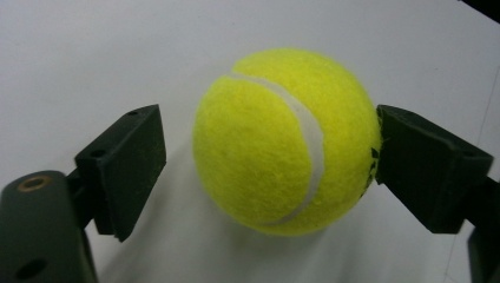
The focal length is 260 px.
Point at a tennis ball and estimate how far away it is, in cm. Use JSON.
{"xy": [287, 127], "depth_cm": 6.5}
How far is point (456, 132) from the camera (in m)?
0.17
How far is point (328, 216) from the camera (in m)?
0.07
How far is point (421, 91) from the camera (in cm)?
17.9
